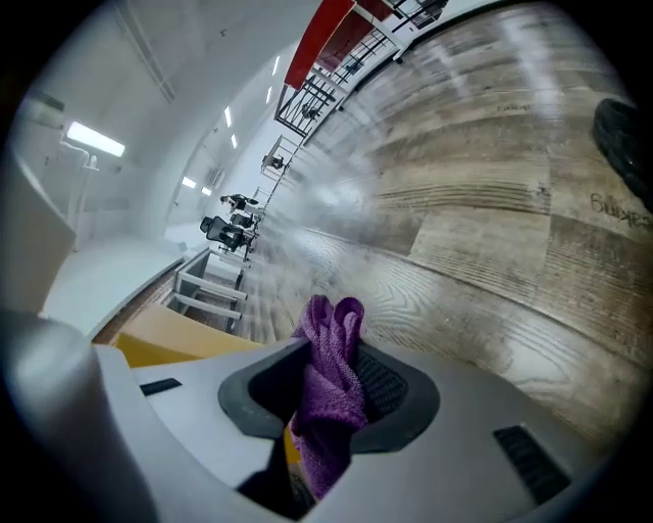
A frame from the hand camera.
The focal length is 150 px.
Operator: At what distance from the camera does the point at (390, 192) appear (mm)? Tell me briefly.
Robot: The depth is 298 mm.
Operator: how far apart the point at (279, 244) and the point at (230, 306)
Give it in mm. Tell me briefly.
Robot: I get 1959 mm.
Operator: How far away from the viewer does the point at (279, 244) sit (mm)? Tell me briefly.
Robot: Roughly 1008 mm from the viewpoint.
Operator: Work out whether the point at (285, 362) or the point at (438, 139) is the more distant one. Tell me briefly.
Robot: The point at (438, 139), I'd say.
